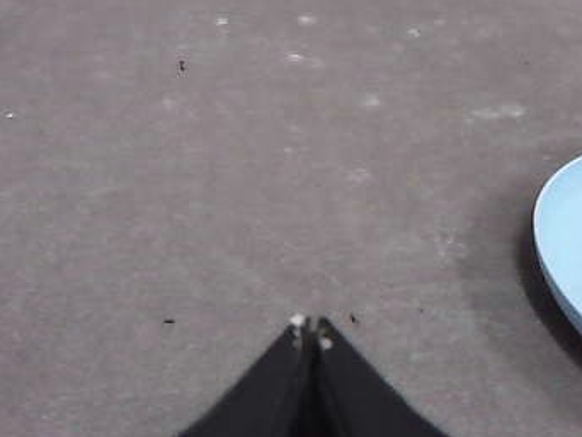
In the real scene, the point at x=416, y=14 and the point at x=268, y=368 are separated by 53.5 centimeters, point to point.
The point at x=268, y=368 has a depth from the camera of 11.1 centimeters.
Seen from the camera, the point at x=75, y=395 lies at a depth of 27.5 centimeters.
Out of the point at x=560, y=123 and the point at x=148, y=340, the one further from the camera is the point at x=560, y=123.
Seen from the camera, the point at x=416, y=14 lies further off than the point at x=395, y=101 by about 12.8 centimeters.
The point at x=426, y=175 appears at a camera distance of 40.4 centimeters.
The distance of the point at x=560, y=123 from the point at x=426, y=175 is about 11.0 centimeters.
